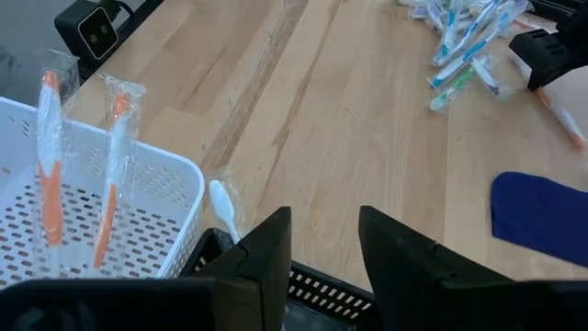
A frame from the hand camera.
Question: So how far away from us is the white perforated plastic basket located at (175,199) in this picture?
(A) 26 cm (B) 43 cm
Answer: (A)

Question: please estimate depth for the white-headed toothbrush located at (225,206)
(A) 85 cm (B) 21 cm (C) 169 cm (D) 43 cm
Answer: (B)

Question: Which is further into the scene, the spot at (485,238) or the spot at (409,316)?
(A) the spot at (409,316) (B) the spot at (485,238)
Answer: (B)

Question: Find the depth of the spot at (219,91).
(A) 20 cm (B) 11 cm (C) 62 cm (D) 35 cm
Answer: (D)

